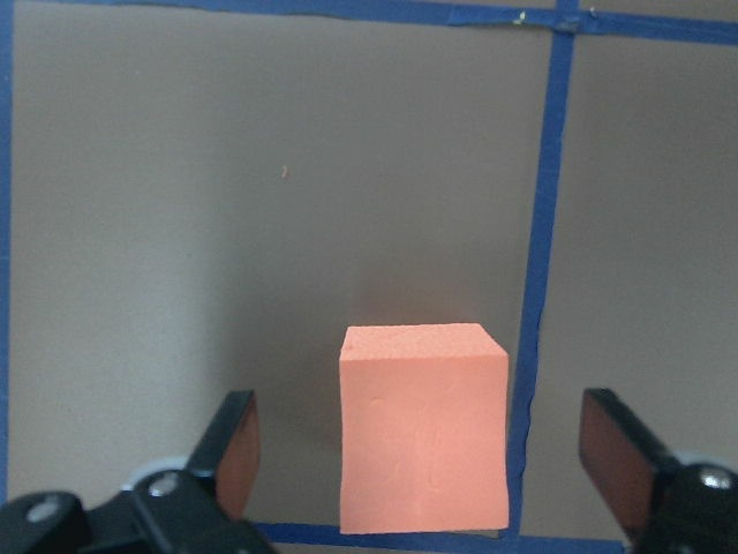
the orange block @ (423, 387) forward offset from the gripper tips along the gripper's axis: 3 centimeters.
